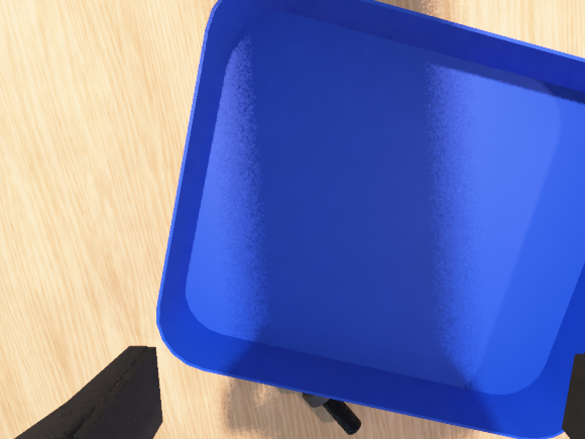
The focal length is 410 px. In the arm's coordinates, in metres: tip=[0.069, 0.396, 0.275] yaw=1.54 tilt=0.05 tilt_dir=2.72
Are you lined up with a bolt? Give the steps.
Bolt: pixel (336, 412)
Spot straight below the gripper: (332, 228)
Offset right in the image ≈ 0.006 m
Offset up in the image ≈ -0.152 m
Image right, in the arm's axes = (cos(yaw), sin(yaw)) = (cos(1.54), sin(1.54)) = (0.031, 1.000)
Image up, in the arm's axes = (-sin(yaw), cos(yaw)) = (-1.000, 0.031)
Move = offset right · image right + offset up · image up = 0.006 · (0.031, 1.000) + (-0.152) · (-1.000, 0.031) = (0.152, 0.001) m
Target = tip + move = (0.069, 0.396) + (0.152, 0.001) = (0.221, 0.397) m
Distance to move = √(0.152² + 0.001²) = 0.152 m
Lined up (within 0.02 m)? 0.152 ≥ 0.02, so no
